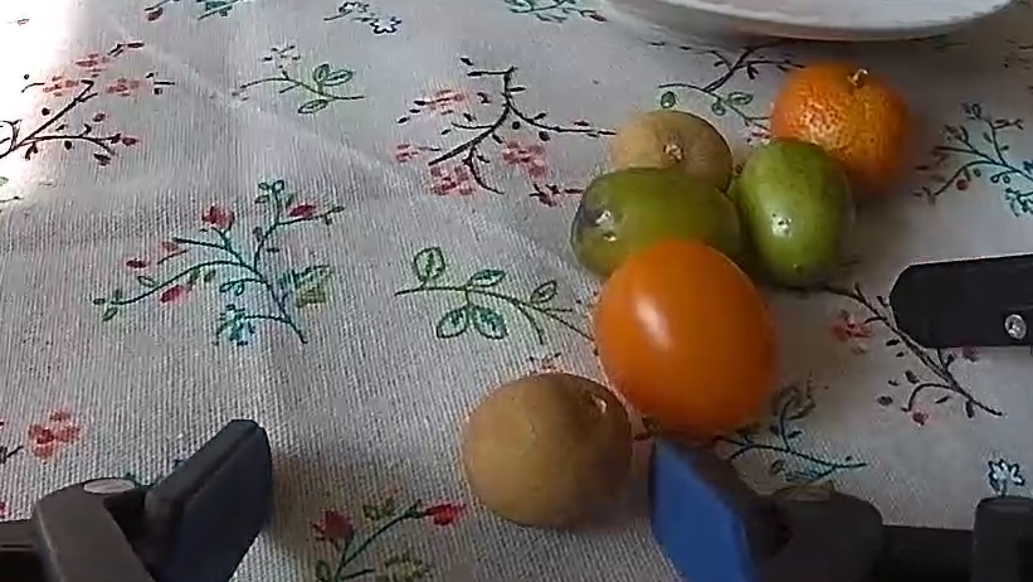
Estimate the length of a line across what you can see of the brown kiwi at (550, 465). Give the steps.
Actual span ≈ 2.6 cm
Edges: (541, 374), (558, 529)
Span in the image = √((558 − 541)² + (529 − 374)²) = 156 px
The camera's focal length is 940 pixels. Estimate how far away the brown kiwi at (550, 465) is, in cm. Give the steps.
Depth = focal length × actual span ÷ span in the image = 940 × 2.6 ÷ 156 = 15.7 cm
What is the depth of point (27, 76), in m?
0.25
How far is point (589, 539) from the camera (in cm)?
15.2
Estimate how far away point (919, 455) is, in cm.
16.3
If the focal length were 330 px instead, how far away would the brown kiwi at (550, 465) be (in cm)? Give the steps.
Depth = focal length × actual span ÷ span in the image = 330 × 2.6 ÷ 156 = 5.5 cm
